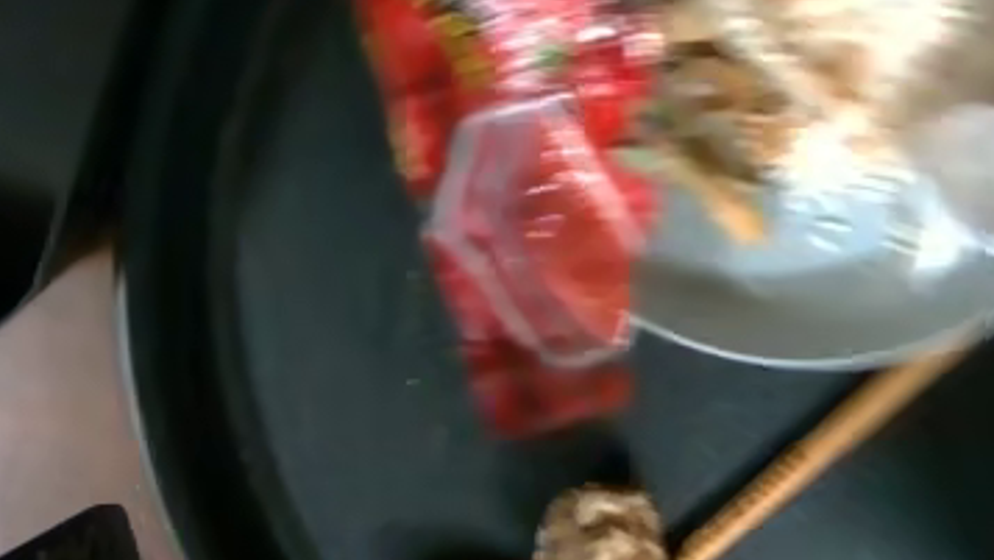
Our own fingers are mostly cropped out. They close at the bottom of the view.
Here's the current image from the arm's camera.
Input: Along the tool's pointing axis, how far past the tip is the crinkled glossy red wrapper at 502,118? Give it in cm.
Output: about 10 centimeters
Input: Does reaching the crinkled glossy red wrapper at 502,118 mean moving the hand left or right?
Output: left
